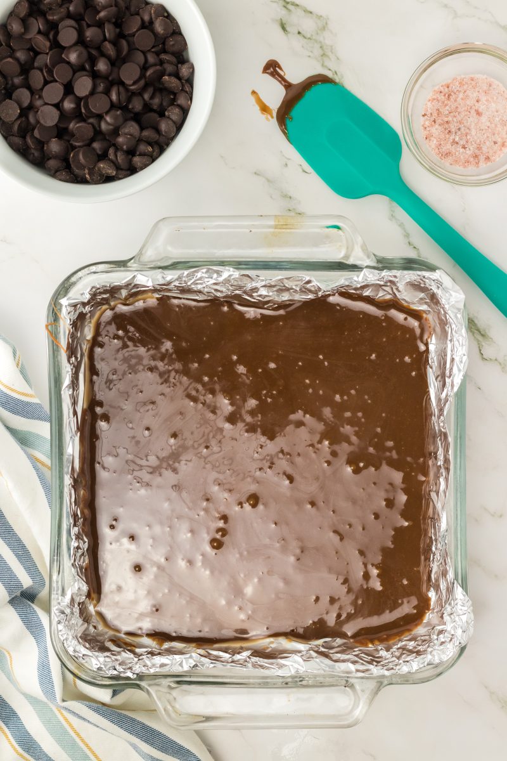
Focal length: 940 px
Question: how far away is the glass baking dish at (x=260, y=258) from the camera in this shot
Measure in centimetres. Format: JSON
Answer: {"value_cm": 49.8}

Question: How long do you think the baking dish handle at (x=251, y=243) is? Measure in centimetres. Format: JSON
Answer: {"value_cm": 11.8}

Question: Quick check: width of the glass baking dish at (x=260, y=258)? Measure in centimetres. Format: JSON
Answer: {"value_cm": 21.6}

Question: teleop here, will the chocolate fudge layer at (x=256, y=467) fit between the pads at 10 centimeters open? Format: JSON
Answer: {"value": false}

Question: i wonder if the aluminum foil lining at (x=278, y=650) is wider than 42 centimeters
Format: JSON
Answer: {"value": false}

